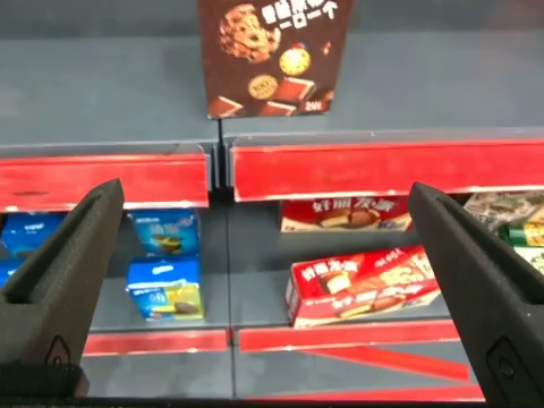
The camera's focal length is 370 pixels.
How far back from the spot at pixel (x=136, y=52) is the spot at pixel (x=172, y=347) along the optical axis?
=> about 264 mm
Find the distance between the spot at pixel (x=304, y=270) and the camera.
=> about 551 mm
how far away is the spot at pixel (x=49, y=76) from the camera in this shot
=> about 294 mm
